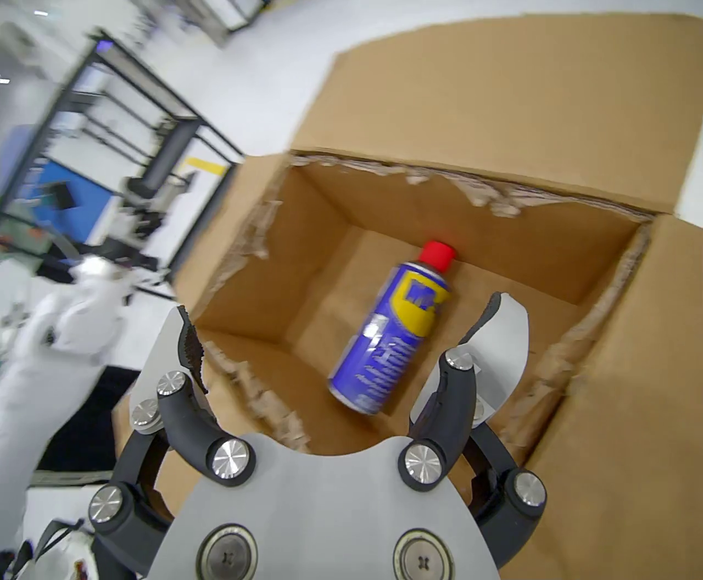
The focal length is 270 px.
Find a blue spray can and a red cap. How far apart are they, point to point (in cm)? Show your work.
Blue spray can: pixel (377, 355), depth ≈ 26.7 cm
Red cap: pixel (438, 254), depth ≈ 28.8 cm
Difference in the image plane ≈ 12.8 cm
Depth difference = 28.8 - 26.7 = 2.1 cm
Straight-line distance = √(difference in the image plane² + depth difference²) = √(12.8² + 2.1²) = 13.0 cm
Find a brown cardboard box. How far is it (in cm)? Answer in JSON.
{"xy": [533, 144], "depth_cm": 14.0}
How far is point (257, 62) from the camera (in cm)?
278.1
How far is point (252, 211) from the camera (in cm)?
30.4
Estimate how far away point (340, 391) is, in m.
0.27
